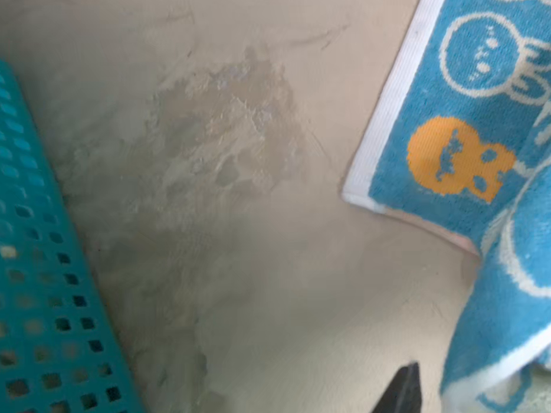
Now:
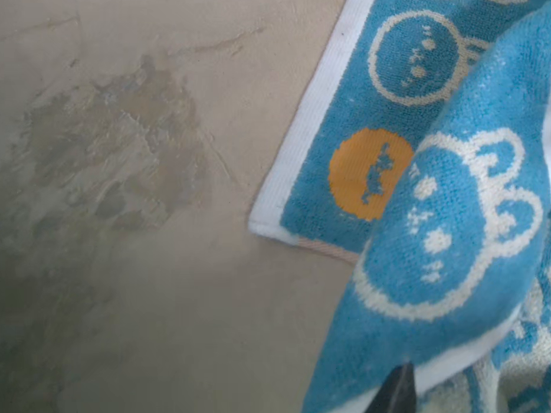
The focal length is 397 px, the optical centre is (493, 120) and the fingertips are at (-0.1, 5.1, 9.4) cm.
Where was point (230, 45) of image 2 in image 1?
[320, 40]
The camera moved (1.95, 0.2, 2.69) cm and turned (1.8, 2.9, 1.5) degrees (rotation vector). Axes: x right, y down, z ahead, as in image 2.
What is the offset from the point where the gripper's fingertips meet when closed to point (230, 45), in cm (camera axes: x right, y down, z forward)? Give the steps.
Match in image 1: (320, 40)
Lens distortion: small
Without the rotation = (320, 40) rotated by (-1.8, -2.9, -1.5) degrees = (295, 56)
Shift in x = 295 - 230 = 65 px
Pixels from centre = 295 - 493 = -198 px
Depth = (focal length · move right - pixels from centre · move ahead) / shift = (397 · 1.95 - (-198) · 2.69) / 65 = (774.15 - (-532.62)) / 65 = 1306.77 / 65 = 20.1 cm
Right of the camera ≈ -13.2 cm
Down from the camera ≈ -3.6 cm
From the fingertips = (right, down, depth) - fingertips = (-13.2, -3.6, 20.1) - (-0.1, 5.1, 9.4) = (-13.1, -8.7, 10.7) cm
Between the fingers? no
